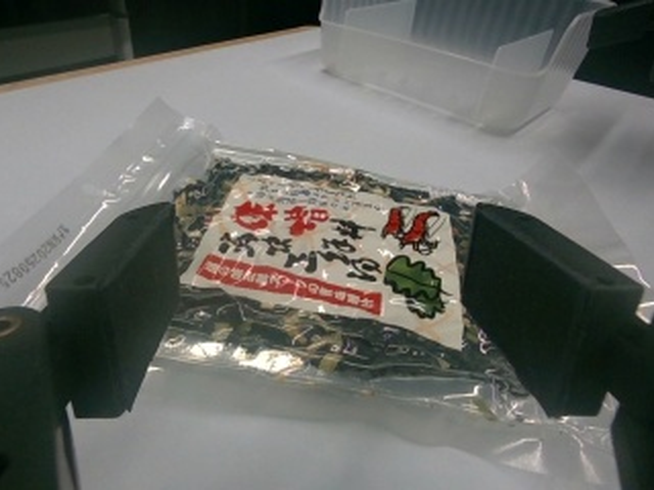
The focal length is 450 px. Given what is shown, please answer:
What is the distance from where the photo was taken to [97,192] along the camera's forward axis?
25.6cm

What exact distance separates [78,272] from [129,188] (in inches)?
8.25

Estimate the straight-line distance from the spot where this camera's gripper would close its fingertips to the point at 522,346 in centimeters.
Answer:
5.2

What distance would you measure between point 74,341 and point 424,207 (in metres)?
0.21

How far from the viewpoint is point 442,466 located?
154 millimetres

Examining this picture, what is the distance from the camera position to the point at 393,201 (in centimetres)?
25.6

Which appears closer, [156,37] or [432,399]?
[432,399]

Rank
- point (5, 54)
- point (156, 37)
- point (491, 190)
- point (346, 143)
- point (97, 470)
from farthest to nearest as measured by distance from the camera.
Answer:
point (156, 37) → point (5, 54) → point (346, 143) → point (491, 190) → point (97, 470)

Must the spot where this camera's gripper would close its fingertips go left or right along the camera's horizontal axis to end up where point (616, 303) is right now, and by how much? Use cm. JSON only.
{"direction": "right", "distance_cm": 5.0}

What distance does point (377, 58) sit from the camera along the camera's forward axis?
1.385 ft

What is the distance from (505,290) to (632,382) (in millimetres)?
28

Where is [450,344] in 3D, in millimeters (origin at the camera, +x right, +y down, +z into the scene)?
(49, 39, 180)

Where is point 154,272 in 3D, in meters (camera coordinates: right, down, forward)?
(-0.036, 0.006, 0.089)

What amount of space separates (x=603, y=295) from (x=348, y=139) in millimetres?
291

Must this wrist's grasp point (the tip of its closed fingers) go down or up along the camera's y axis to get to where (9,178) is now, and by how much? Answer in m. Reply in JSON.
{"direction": "up", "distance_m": 0.036}

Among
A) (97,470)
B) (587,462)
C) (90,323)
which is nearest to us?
(90,323)

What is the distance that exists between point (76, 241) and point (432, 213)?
0.625ft

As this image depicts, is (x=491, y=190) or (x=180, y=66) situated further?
(x=180, y=66)

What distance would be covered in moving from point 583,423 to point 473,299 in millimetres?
107

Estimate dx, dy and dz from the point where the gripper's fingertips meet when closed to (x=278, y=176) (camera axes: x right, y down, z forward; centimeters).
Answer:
(-2.5, -3.6, 15.4)

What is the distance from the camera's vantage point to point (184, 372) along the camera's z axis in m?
0.17

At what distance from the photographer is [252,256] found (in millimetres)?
200

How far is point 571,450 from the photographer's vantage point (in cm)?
16.5

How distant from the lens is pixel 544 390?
3.39 inches

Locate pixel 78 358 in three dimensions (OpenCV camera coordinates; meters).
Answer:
(-0.041, 0.019, 0.071)

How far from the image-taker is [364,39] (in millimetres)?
418
